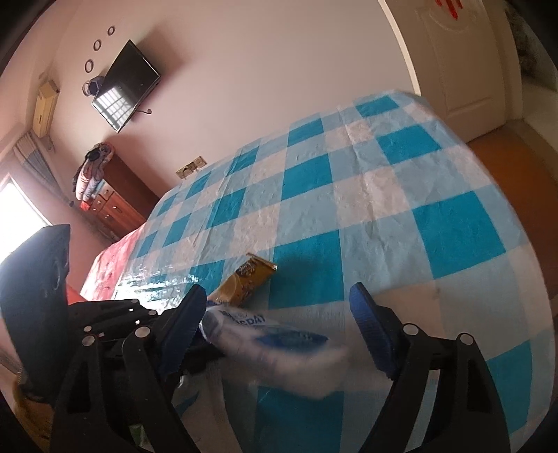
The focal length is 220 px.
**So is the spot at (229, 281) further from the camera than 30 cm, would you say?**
no

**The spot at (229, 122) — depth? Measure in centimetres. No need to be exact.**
130 cm

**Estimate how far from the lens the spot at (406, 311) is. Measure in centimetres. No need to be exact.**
10 cm

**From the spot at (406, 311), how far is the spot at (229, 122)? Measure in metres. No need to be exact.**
1.49 m

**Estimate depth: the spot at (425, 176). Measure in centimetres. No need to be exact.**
14 cm

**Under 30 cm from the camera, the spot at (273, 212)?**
yes

